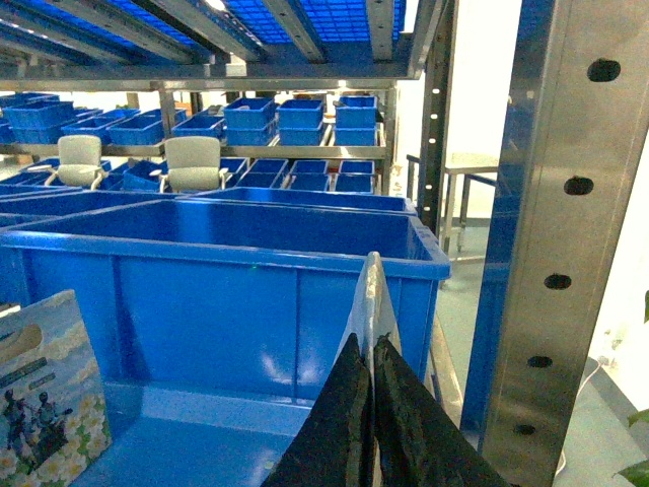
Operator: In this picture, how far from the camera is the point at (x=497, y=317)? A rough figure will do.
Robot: 9 inches
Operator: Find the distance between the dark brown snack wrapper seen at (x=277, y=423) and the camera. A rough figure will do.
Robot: not in the image
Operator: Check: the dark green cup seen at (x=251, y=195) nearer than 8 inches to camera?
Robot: not in view
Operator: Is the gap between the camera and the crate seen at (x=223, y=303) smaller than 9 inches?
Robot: no
